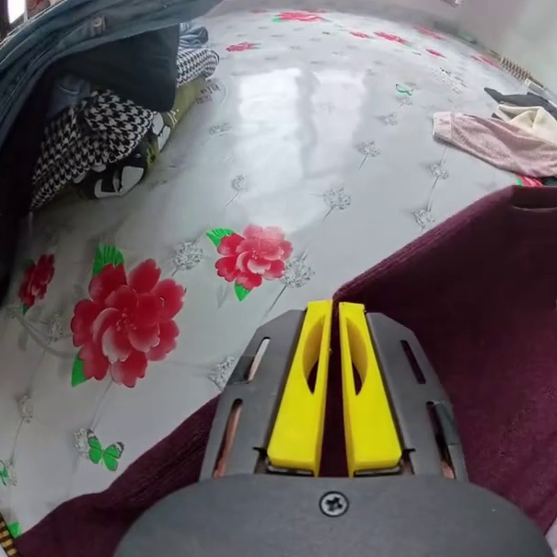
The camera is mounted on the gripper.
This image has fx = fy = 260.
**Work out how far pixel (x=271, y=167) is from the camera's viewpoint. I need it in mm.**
348 mm.

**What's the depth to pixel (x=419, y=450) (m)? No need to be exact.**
0.05 m.

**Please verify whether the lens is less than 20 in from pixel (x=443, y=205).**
Yes.

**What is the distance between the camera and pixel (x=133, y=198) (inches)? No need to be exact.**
13 in.

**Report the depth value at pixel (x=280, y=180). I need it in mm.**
336 mm.

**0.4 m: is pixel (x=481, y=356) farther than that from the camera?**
No.

